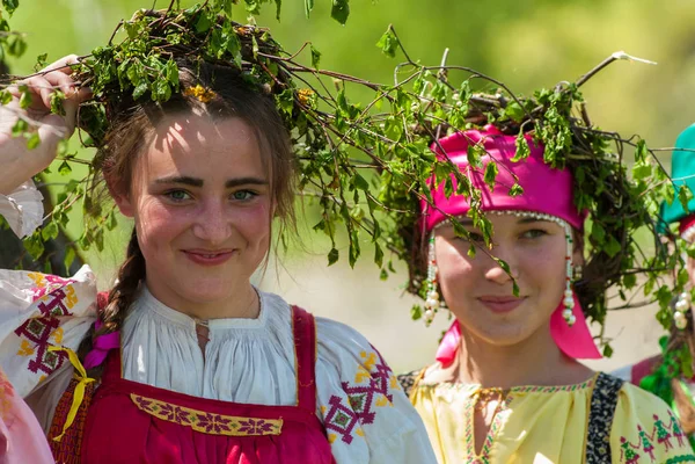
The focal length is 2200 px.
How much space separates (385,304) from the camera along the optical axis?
24.2m

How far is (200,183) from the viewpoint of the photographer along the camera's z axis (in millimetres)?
4937

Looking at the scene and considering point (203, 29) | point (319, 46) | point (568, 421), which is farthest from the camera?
point (319, 46)

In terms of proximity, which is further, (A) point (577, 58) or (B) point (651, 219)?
(A) point (577, 58)

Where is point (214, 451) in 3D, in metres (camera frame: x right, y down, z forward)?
(-0.29, 0.49, 4.87)

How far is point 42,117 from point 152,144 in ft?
0.84

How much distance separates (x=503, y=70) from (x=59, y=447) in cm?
1844

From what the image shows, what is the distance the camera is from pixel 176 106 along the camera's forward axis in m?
5.08

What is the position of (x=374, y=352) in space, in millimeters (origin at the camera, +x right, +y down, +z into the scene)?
(69, 303, 5566)

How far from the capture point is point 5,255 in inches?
255

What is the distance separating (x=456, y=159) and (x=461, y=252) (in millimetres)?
283

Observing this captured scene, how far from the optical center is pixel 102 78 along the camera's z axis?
4.96 meters

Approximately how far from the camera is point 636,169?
617 centimetres

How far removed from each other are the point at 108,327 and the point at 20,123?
4.79 feet

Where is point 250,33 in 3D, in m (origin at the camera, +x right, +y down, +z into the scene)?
(-0.22, -0.46, 5.12)

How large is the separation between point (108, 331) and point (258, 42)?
76 cm

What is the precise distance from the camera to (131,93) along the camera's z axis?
514cm

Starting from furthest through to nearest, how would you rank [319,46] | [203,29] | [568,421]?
[319,46], [568,421], [203,29]

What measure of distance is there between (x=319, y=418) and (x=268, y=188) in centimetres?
55

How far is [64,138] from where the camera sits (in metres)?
4.89

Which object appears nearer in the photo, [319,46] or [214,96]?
[214,96]

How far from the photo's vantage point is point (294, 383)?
5.21 meters
